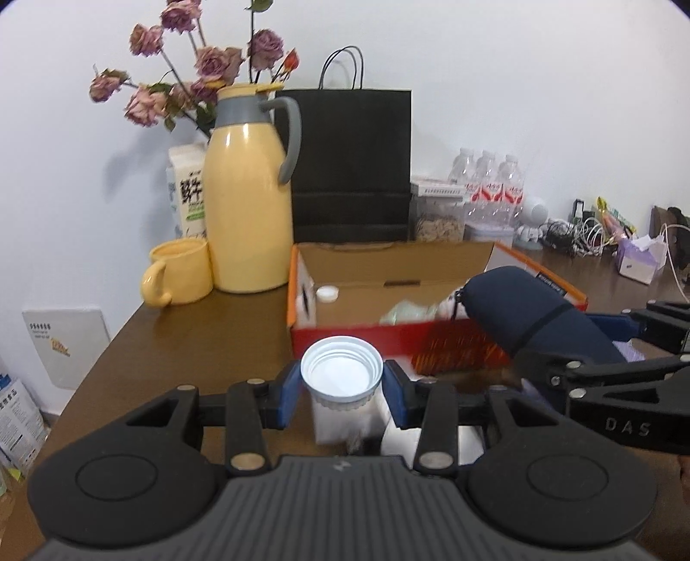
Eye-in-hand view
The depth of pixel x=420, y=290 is 0.48 m.
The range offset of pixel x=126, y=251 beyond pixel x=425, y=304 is 0.23 m.
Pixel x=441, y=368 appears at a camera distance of 0.29 m.
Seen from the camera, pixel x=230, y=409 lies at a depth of 0.08 m.
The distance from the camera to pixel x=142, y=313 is 0.41 m.
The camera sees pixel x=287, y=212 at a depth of 0.47 m.
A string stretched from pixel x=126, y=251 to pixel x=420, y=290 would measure 0.70 m.
